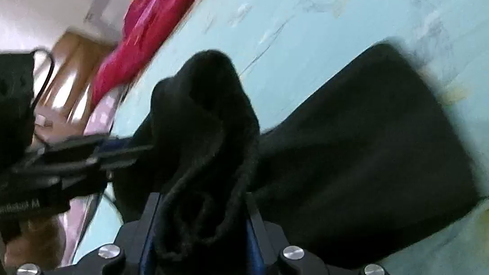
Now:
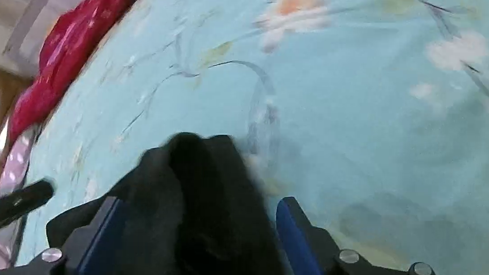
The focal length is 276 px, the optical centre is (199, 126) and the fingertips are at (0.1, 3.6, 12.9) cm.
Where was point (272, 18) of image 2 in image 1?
out of view
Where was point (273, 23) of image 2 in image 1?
out of view
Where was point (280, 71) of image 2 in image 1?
out of view
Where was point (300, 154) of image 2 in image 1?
[477, 61]
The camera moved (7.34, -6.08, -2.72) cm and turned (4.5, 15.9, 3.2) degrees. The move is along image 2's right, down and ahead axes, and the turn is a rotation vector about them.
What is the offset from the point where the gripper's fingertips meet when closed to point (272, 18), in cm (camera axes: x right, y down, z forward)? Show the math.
Same point in image 1: out of view, so can't triangulate
Depth by eye: about 28.3 cm
Right of the camera: about 8.2 cm
Down from the camera: about -12.1 cm
From the fingertips = (right, down, depth) - fingertips = (8.2, -12.1, 28.3) - (0.1, 3.6, 12.9) = (8.1, -15.7, 15.4) cm
If I closed now, would that point be between the fingertips? no
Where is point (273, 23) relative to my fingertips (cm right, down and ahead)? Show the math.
Same point in image 1: out of view, so can't triangulate
Depth by eye: about 27.7 cm
Right of the camera: about 8.1 cm
Down from the camera: about -11.3 cm
From the fingertips = (right, down, depth) - fingertips = (8.1, -11.3, 27.7) - (0.1, 3.6, 12.9) = (8.0, -14.9, 14.8) cm
If I closed now, would that point be between the fingertips? no
